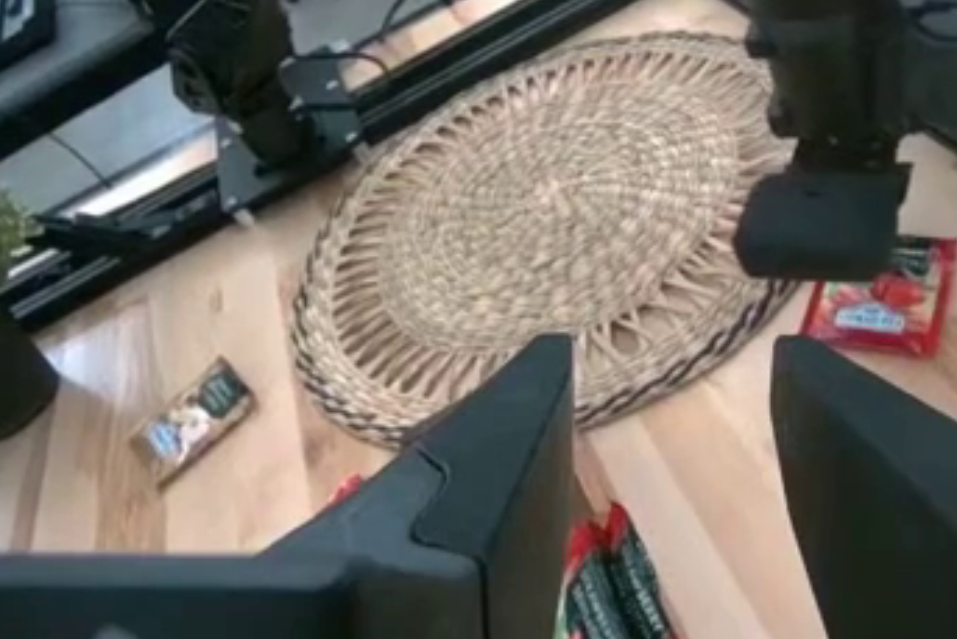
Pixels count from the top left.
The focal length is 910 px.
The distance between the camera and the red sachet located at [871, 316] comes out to 436 mm.
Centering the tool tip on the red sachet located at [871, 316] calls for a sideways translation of 126 mm to the right.
